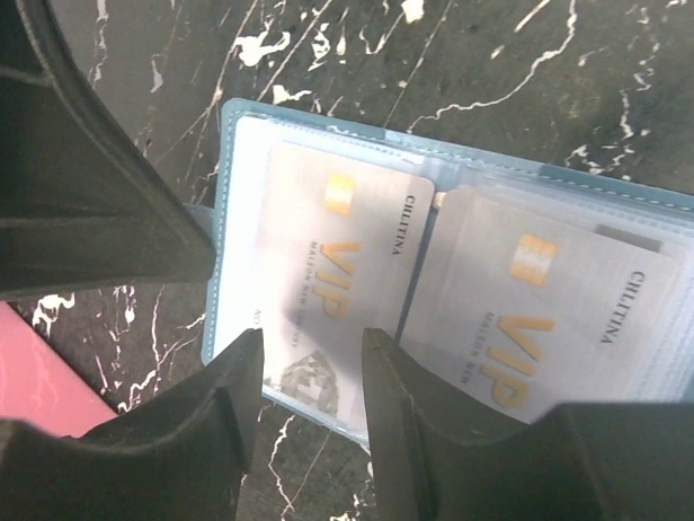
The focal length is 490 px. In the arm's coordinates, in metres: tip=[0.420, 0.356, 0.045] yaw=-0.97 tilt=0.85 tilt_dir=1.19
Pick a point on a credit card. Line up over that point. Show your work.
Credit card: pixel (346, 208)
Spot straight below the gripper: (313, 323)
Error right in the image ≈ 0.013 m
Error up in the image ≈ 0.038 m
Image right, in the arm's axes = (cos(yaw), sin(yaw)) = (cos(-0.97), sin(-0.97)) = (0.565, -0.825)
Image up, in the arm's axes = (-sin(yaw), cos(yaw)) = (0.825, 0.565)
Move = error right × image right + error up × image up = 0.013 × (0.565, -0.825) + 0.038 × (0.825, 0.565) = (0.039, 0.011) m
Goal = tip + move = (0.420, 0.356) + (0.039, 0.011) = (0.459, 0.367) m
Length of the move = √(0.039² + 0.011²) = 0.041 m
Already lined up (within 0.02 m)? 0.041 ≥ 0.02, so no
